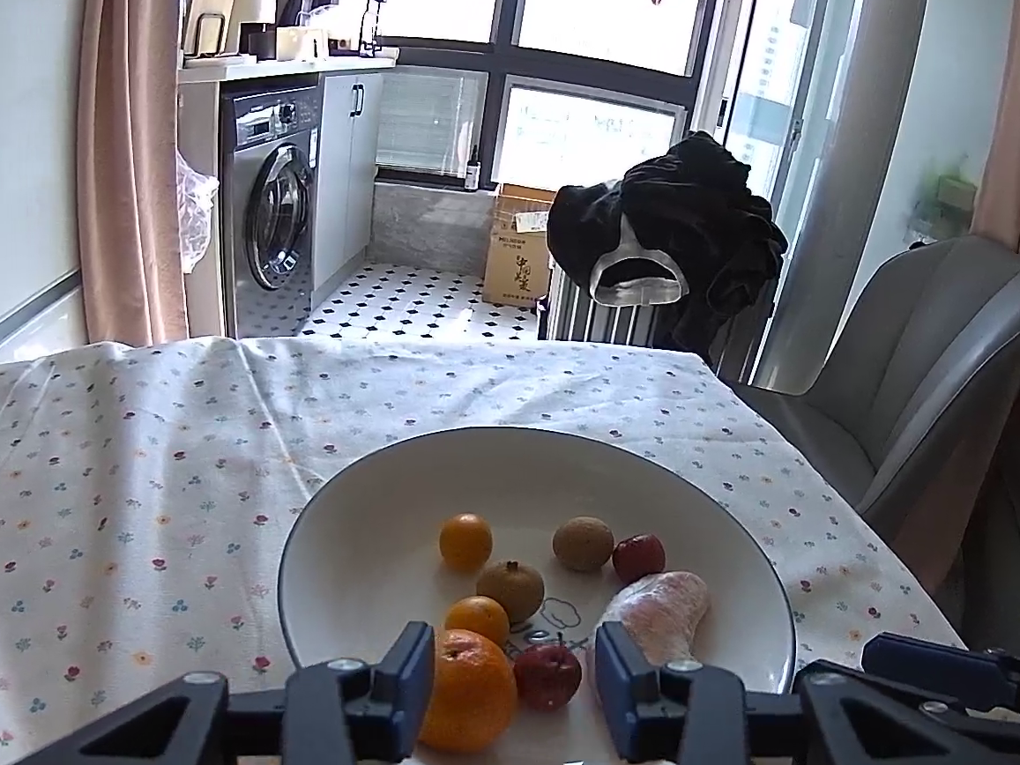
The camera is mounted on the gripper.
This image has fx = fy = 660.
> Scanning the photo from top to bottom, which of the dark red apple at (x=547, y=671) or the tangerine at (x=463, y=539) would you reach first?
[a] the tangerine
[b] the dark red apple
[a] the tangerine
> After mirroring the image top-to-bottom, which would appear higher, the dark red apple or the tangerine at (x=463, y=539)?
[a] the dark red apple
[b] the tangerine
[a] the dark red apple
